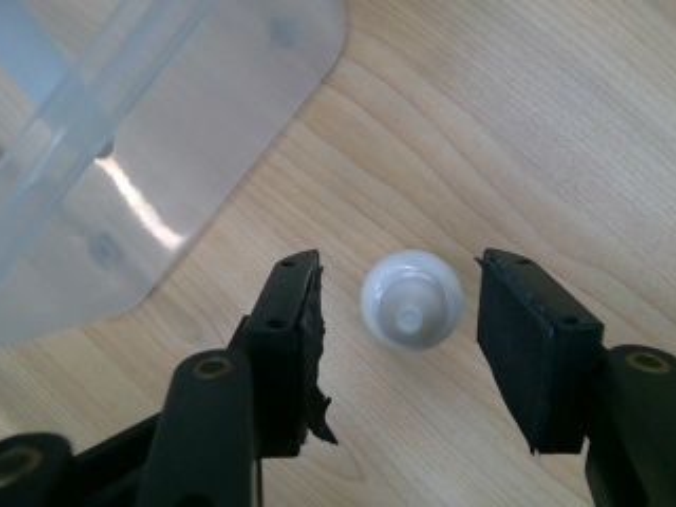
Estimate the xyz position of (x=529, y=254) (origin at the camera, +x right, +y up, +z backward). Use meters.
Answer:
(0.075, 0.000, -0.176)

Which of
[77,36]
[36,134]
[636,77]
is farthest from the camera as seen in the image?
[77,36]

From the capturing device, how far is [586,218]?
0.565 ft

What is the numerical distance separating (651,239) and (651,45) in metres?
0.074

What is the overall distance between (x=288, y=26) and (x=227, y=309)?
12.0 centimetres

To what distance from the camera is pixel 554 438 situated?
2.87 inches

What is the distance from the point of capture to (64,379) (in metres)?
0.208

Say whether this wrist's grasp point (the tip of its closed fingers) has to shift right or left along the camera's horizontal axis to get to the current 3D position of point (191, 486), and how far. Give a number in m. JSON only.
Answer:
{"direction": "left", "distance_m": 0.030}

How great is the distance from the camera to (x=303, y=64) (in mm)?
188

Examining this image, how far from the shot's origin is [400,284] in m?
0.119

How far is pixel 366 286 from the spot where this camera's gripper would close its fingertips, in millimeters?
17

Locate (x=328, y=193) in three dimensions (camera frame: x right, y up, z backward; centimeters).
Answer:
(-0.4, 2.5, -18.8)

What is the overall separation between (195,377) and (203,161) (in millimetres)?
144

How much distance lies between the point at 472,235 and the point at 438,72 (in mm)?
66

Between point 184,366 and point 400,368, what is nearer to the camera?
point 184,366

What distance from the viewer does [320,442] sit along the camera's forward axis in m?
0.190

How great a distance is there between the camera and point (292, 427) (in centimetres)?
7.6

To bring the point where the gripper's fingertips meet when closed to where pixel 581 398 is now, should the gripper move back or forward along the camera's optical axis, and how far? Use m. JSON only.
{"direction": "back", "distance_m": 0.041}

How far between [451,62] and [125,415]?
202 mm

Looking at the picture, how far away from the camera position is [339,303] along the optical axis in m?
0.188

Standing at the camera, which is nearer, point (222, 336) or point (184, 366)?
point (184, 366)

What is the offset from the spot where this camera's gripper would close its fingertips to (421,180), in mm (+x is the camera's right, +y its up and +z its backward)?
(19, 36, -70)

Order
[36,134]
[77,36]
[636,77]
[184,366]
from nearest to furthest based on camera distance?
[184,366], [36,134], [636,77], [77,36]

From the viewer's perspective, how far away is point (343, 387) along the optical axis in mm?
188

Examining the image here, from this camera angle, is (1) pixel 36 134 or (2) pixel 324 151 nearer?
(1) pixel 36 134

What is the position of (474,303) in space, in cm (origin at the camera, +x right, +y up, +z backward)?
(5.4, -2.0, -18.0)

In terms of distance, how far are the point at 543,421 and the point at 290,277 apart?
53 millimetres
